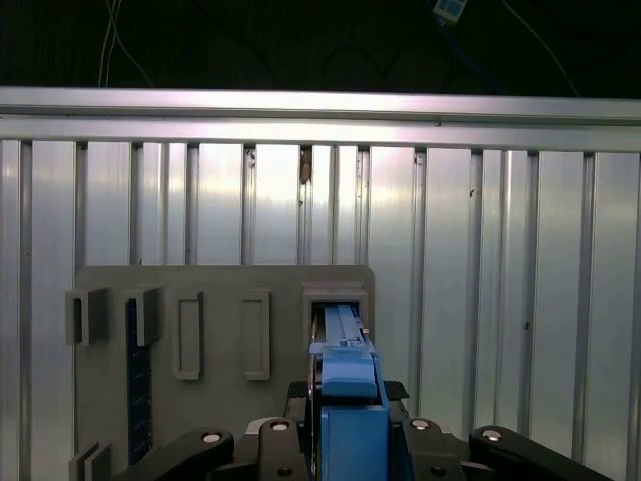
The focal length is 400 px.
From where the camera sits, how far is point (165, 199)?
283mm

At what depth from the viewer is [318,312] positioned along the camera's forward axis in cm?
23.4

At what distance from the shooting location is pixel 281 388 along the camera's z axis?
274mm

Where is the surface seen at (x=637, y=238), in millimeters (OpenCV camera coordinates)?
(228, -4, 281)

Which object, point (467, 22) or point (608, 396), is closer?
point (608, 396)

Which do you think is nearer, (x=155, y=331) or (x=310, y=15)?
(x=155, y=331)

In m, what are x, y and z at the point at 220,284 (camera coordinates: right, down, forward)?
(-0.066, 0.027, 0.272)

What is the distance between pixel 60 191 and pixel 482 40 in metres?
1.175

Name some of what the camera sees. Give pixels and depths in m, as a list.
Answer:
- blue bracket [348,376]: 0.130 m

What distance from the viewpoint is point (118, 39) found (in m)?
1.115

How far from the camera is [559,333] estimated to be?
0.282m

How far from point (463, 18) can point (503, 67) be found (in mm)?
177

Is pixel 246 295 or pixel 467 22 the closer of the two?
pixel 246 295

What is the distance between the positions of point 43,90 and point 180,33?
98.3cm

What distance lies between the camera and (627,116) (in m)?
0.274

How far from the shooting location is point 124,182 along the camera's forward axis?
0.281 metres

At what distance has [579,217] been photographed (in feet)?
0.919

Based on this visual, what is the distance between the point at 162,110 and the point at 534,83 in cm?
115.6
